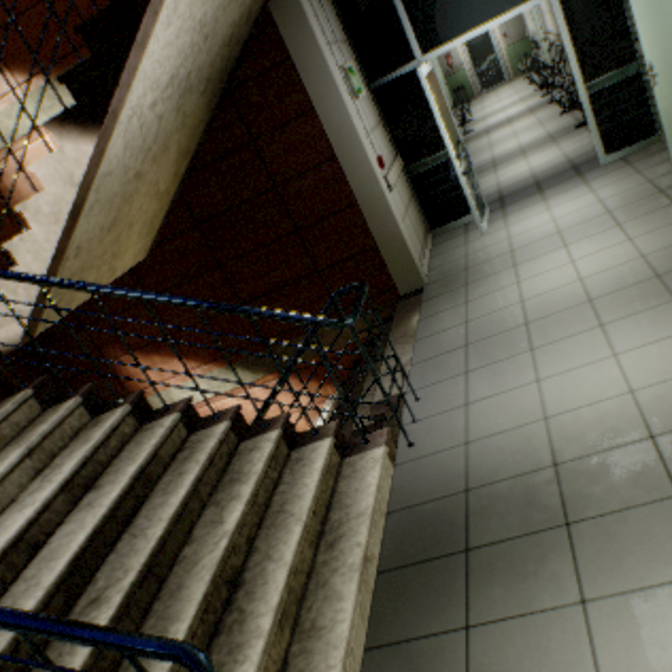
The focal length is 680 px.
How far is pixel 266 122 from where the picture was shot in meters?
7.12

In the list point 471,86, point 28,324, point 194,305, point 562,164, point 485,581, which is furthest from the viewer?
point 471,86

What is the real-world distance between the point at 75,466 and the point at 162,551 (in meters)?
0.83

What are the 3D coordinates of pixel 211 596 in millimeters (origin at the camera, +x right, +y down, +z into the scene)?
(-577, 1226, 3082)

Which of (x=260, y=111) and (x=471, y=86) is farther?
(x=471, y=86)

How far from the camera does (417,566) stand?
10.9ft

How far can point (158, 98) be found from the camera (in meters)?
5.32

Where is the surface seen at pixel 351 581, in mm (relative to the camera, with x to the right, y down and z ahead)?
(80, 1193, 3172)

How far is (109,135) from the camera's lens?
4.82 metres

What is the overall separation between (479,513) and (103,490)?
2.07 meters

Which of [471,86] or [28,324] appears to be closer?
[28,324]

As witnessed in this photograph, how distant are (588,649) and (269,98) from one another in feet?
19.7

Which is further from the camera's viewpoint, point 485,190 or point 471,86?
point 471,86

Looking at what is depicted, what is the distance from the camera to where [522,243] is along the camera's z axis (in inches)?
286

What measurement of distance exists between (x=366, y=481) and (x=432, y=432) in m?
0.74

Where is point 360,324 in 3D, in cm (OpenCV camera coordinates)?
(29, -9, 777)

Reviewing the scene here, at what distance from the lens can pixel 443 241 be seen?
8831 mm

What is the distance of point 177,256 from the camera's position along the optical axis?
7.86m

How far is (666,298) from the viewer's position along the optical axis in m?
4.68

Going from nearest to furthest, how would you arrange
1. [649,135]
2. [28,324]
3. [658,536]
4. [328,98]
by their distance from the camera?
[658,536] → [28,324] → [328,98] → [649,135]

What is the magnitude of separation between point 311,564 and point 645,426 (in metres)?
1.90

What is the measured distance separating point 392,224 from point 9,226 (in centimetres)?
442

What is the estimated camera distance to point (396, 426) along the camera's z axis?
481 centimetres
